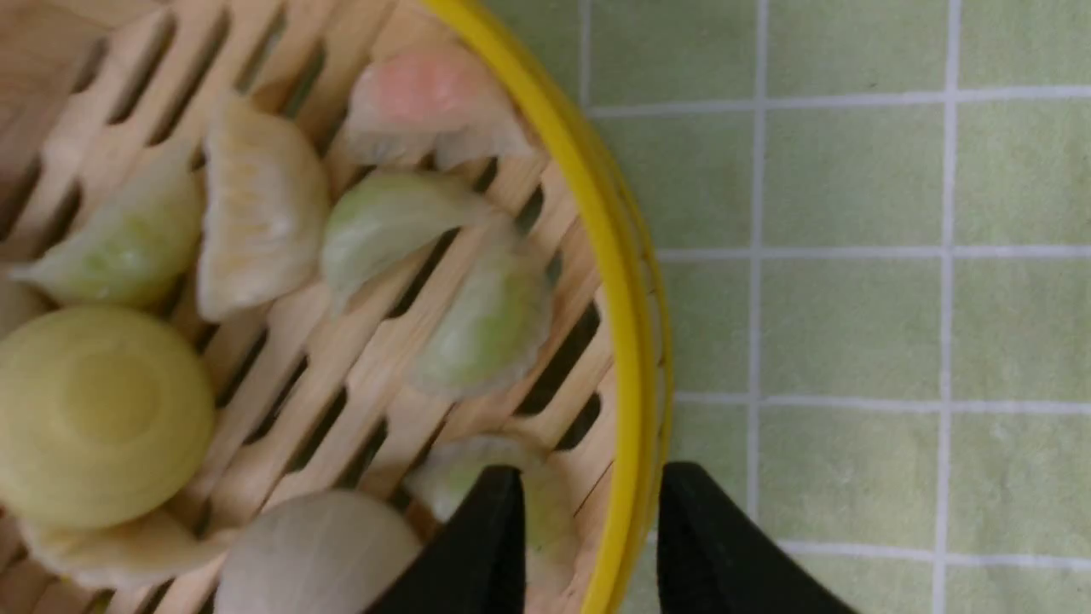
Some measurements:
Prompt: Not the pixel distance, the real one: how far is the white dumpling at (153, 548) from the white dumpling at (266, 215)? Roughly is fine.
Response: 88 mm

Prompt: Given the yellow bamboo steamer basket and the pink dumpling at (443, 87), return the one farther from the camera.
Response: the yellow bamboo steamer basket

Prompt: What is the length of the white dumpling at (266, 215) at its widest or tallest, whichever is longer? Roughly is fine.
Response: 46 mm

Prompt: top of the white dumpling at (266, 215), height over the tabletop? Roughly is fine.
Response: 50 mm

